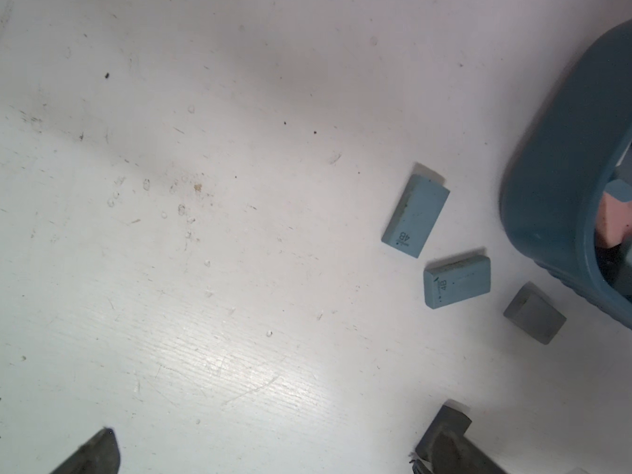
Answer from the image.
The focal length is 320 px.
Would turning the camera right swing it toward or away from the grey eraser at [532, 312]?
toward
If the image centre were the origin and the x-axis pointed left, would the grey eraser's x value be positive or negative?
negative
